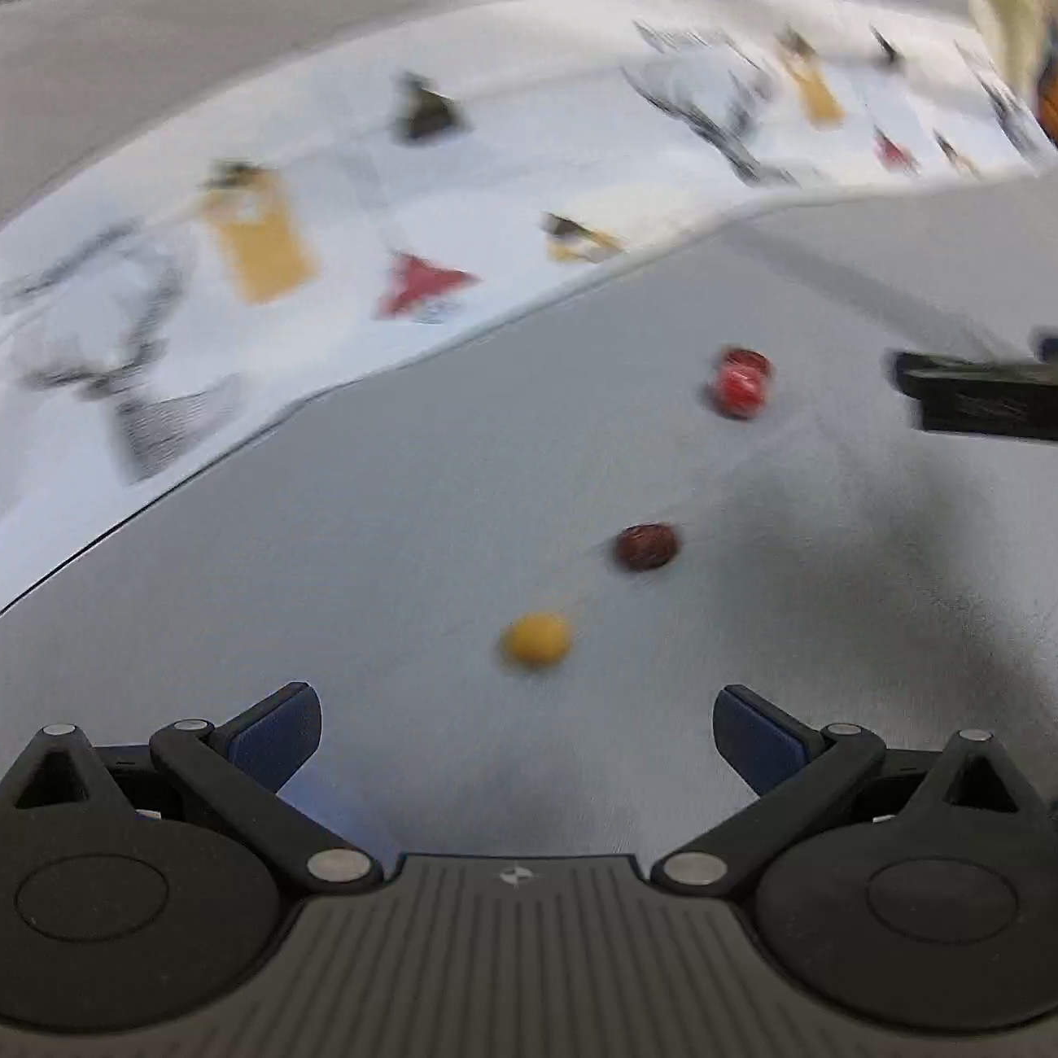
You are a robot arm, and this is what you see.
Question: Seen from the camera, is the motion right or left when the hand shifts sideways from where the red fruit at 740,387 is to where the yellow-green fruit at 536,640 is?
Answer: left

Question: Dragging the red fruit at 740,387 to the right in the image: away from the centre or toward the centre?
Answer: away from the centre

